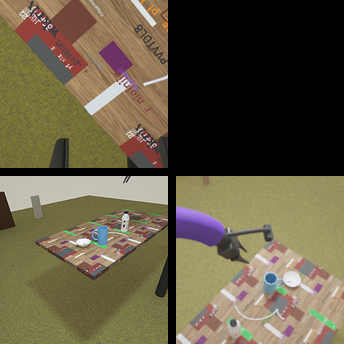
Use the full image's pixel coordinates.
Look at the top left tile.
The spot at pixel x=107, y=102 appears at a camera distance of 49 centimeters.
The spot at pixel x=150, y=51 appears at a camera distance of 45 centimeters.
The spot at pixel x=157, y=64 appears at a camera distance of 46 centimeters.
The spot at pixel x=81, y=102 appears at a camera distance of 49 centimeters.
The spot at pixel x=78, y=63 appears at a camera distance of 47 centimeters.
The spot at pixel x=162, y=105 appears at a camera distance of 47 centimeters.
